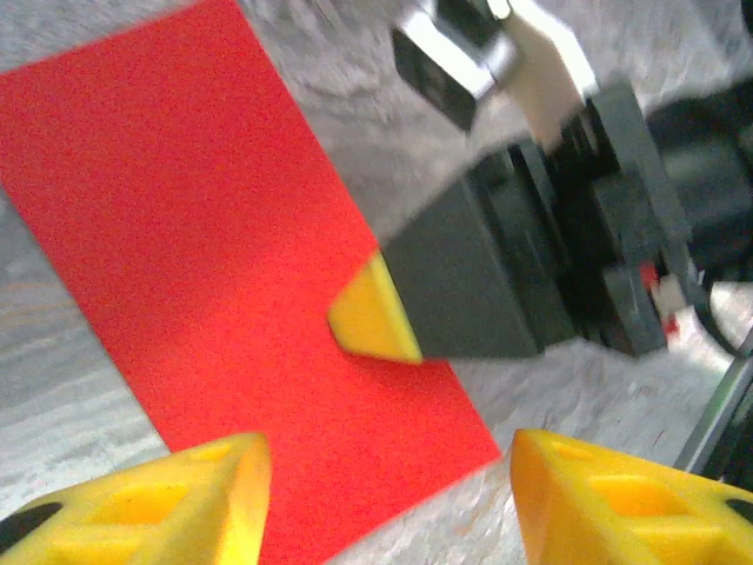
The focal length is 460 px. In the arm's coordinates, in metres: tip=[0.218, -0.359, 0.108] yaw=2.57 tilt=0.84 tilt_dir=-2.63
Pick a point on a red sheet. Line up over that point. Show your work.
Red sheet: pixel (171, 179)
Spot straight below the gripper: (278, 436)
Offset right in the picture ≈ -0.046 m
Offset up in the picture ≈ 0.092 m
Picture right, in the arm's axes = (cos(yaw), sin(yaw)) = (cos(2.57), sin(2.57)) = (-0.841, 0.541)
Picture up, in the arm's axes = (-sin(yaw), cos(yaw)) = (-0.541, -0.841)
Move = offset right × picture right + offset up × picture up = -0.046 × (-0.841, 0.541) + 0.092 × (-0.541, -0.841) = (-0.011, -0.102) m
Target = tip + move = (0.218, -0.359) + (-0.011, -0.102) = (0.207, -0.461) m
Length of the move = √((-0.011)² + (-0.102)²) = 0.103 m
Lined up to begin with (within 0.02 m)? 0.103 ≥ 0.02, so no
